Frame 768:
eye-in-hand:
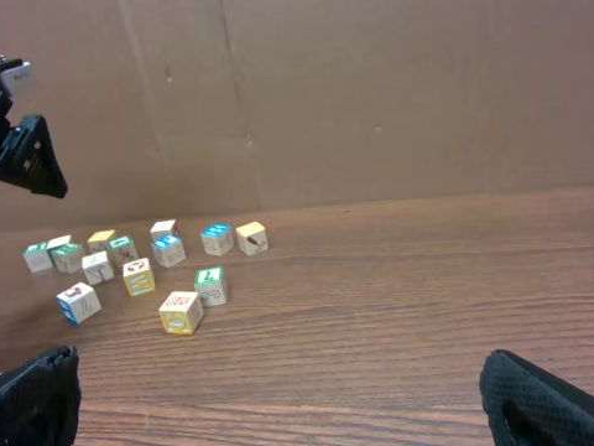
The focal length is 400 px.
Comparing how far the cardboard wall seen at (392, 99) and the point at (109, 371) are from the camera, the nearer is the point at (109, 371).
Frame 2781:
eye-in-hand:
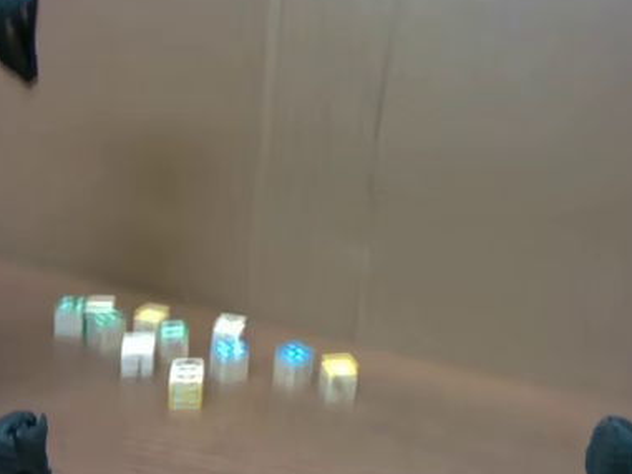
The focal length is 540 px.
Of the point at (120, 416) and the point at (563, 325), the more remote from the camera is the point at (563, 325).
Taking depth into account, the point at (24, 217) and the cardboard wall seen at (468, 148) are 67.9 cm apart.
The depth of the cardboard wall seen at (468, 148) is 57.9 cm.
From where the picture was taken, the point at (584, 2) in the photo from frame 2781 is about 51.2 cm away.
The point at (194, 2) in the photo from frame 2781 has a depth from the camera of 65.6 cm.
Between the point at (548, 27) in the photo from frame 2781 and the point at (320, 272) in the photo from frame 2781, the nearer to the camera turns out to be the point at (548, 27) in the photo from frame 2781.
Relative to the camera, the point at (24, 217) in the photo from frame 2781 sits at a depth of 84.7 cm.
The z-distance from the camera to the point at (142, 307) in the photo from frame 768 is 45.2 cm.
